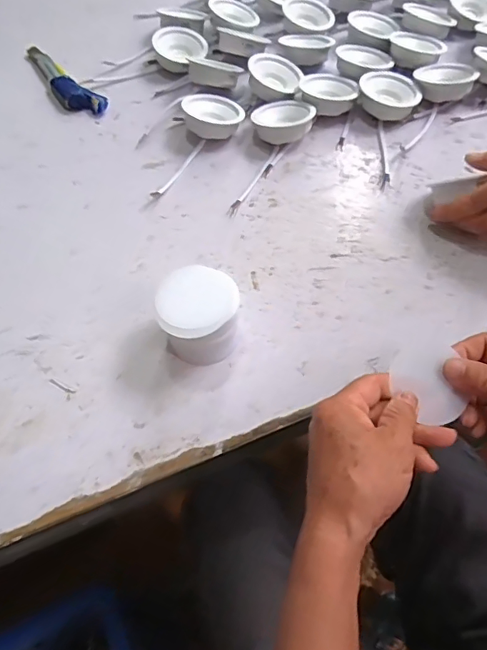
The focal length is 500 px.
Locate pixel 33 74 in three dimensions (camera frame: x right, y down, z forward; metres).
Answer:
(-0.291, -0.348, 0.691)

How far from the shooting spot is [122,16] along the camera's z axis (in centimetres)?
77.5

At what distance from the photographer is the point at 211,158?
1.898 ft

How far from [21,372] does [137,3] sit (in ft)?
2.189

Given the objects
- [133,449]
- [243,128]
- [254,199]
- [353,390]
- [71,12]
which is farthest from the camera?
[71,12]

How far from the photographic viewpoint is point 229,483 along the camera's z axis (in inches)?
20.64

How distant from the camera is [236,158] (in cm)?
57.9

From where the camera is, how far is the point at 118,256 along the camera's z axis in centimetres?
50.7

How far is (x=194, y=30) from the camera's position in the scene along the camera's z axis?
2.233 ft

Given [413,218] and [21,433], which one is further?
[413,218]

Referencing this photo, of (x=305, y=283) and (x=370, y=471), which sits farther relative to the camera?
(x=305, y=283)

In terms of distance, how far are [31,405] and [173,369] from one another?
0.399 ft

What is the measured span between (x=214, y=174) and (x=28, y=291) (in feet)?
0.780

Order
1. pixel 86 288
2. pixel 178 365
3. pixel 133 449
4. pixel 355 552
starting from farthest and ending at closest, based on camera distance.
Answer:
pixel 86 288
pixel 178 365
pixel 133 449
pixel 355 552

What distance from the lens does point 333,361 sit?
0.426 m

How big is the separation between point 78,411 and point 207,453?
0.375 ft

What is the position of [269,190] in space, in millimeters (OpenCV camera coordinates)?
(29, -148, 546)

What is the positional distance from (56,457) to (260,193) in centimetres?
33.4

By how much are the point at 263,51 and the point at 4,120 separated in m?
0.350

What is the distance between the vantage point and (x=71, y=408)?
0.414 metres

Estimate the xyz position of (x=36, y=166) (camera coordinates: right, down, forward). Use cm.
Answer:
(-24.6, -18.8, 59.1)

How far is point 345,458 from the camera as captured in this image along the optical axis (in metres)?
0.289

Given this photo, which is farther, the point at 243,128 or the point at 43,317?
the point at 243,128
